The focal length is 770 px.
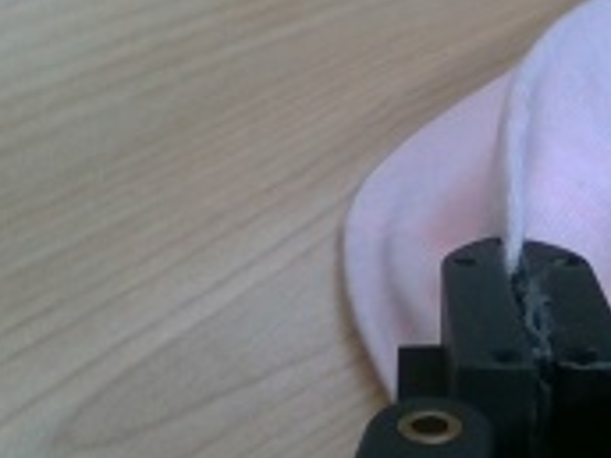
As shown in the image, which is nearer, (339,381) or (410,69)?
(339,381)

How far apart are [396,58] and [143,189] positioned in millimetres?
61

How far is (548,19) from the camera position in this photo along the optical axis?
0.595 ft

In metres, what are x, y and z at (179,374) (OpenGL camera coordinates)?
(-0.019, -0.023, -0.124)

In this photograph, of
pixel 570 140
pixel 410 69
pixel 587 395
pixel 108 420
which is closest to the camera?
pixel 587 395

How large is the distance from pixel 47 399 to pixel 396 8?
0.357ft

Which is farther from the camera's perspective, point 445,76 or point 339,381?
point 445,76

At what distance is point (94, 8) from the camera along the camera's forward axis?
6.29 inches

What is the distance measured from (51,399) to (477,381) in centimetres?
6.9

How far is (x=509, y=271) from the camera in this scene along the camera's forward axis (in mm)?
100

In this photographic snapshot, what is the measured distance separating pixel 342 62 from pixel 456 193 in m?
0.041

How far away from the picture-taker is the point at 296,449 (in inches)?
4.73

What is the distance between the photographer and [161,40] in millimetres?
158

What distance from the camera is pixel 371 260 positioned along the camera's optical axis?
0.441ft

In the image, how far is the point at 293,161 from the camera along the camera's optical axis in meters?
0.148

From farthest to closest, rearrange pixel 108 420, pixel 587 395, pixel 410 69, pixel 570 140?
pixel 410 69 → pixel 570 140 → pixel 108 420 → pixel 587 395

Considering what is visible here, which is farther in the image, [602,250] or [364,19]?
[364,19]

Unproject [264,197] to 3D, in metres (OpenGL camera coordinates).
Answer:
(-0.007, 0.006, -0.143)

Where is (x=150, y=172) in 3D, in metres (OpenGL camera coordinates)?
(-0.026, 0.010, -0.143)

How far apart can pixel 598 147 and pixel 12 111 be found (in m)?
0.105

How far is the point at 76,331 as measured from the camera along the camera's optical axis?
12.5 cm

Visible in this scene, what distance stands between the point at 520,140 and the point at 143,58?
0.239 ft

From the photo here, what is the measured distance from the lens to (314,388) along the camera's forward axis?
0.412 feet
